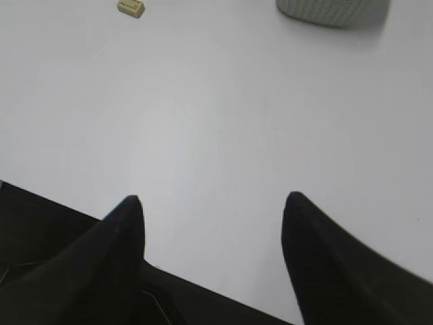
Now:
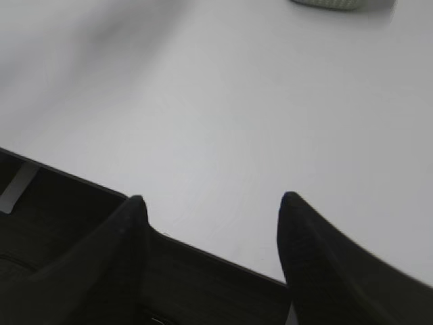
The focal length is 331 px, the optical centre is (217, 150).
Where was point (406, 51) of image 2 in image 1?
[390, 79]
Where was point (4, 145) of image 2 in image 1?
out of view
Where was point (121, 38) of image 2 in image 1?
[108, 56]
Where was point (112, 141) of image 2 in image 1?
[105, 173]
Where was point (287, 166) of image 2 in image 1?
[270, 201]
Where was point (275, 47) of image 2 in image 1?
[263, 70]
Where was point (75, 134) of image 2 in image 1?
[68, 164]
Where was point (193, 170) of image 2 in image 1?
[183, 204]
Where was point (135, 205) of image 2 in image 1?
on the gripper
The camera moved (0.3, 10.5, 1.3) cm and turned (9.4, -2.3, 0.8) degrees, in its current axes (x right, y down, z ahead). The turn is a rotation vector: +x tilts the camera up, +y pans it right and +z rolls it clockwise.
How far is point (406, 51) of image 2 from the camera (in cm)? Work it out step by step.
Match in image 1: (390, 79)
Lens distortion: small
Without the rotation = (390, 79) rotated by (-9.4, 2.3, -0.8) degrees = (403, 131)
Shift in y = 131 - 51 = 80 px
Pixels from centre = 131 - 150 = -19 px
Depth = (focal length * move down - pixels from centre * move ahead) / shift = (331 * 10.5 - (-19) * 1.3) / 80 = (3475.5 - (-24.7)) / 80 = 3500.2 / 80 = 43.8 cm
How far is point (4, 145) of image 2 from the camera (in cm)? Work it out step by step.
Match in image 1: out of view, so can't triangulate
Estimated depth ~ 38.6 cm
